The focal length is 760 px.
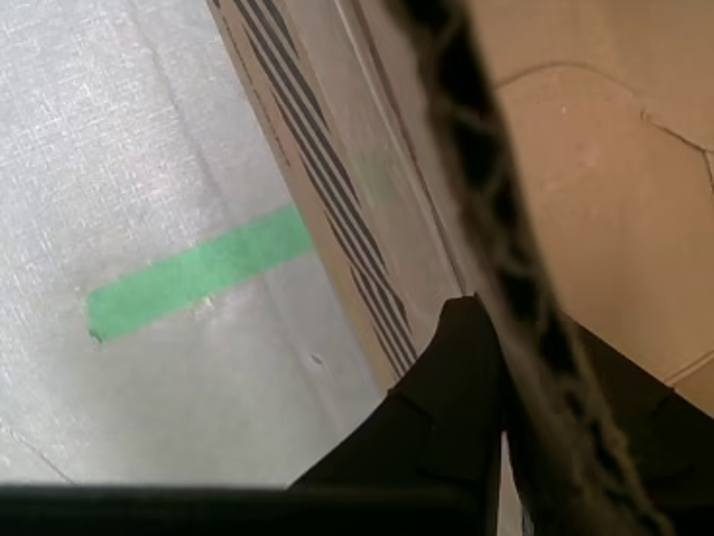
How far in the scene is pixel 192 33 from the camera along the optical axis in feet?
0.893

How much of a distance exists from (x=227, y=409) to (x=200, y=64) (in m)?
0.122

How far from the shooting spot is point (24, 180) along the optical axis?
0.866ft

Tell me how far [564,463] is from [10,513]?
0.053 metres

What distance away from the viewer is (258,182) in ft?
0.909

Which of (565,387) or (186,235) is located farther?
(186,235)

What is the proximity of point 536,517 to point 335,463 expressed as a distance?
0.037 metres

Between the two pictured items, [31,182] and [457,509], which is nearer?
[457,509]

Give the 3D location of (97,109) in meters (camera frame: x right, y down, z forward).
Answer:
(-0.089, -0.055, 0.268)

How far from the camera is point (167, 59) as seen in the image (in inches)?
10.66

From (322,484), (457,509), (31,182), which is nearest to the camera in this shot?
(457,509)

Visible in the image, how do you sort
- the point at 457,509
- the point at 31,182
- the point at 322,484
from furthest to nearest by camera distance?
the point at 31,182 > the point at 322,484 > the point at 457,509

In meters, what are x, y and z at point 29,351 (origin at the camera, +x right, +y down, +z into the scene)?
(-0.107, 0.027, 0.265)

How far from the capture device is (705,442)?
0.063 meters

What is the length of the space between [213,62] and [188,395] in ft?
0.385

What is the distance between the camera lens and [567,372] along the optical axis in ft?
0.257

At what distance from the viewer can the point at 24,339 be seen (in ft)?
0.868

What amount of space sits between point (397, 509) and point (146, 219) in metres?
0.249

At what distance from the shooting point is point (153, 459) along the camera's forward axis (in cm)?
27.3

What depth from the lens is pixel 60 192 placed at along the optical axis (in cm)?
26.6

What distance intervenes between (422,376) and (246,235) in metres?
0.204

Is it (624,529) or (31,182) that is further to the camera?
(31,182)

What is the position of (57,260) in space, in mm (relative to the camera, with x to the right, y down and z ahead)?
(-100, -3, 266)
